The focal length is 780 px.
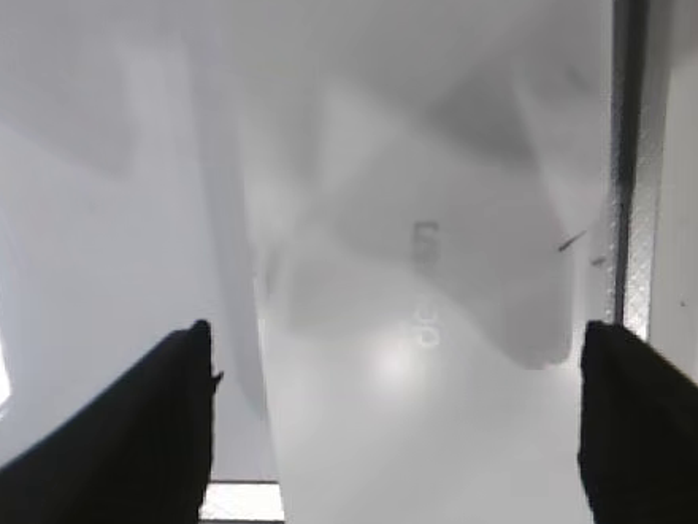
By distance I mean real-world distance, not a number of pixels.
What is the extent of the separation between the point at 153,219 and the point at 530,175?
8.6 centimetres

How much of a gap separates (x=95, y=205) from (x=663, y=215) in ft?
0.399

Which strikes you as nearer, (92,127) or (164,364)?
(164,364)

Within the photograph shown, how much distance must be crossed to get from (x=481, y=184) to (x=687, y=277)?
68 millimetres

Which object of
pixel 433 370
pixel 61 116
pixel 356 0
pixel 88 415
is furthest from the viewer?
pixel 61 116

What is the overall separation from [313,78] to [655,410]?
0.071m

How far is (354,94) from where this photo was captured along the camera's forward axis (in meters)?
0.124

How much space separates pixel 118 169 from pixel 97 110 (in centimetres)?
1.3

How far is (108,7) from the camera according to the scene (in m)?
0.156

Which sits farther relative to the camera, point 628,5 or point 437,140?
point 628,5

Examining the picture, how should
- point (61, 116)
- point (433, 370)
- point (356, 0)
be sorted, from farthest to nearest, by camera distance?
point (61, 116) → point (433, 370) → point (356, 0)

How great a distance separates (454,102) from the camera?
0.401ft

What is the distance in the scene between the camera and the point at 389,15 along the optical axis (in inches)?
4.69

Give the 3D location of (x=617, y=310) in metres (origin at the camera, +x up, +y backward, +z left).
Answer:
(-0.011, -0.169, -0.059)

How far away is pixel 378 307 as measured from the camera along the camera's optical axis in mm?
137

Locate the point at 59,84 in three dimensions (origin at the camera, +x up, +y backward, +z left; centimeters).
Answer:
(3.6, -16.3, 5.9)

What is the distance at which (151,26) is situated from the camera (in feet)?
0.512

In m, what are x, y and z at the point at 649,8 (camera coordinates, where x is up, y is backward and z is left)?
(0.049, -0.145, -0.058)

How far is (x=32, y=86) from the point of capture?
0.164 metres

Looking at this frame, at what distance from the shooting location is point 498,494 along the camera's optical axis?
5.84 inches

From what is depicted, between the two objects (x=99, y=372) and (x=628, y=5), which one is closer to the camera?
(x=628, y=5)

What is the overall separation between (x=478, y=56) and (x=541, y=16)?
1.1cm

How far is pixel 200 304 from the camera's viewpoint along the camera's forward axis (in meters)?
0.179
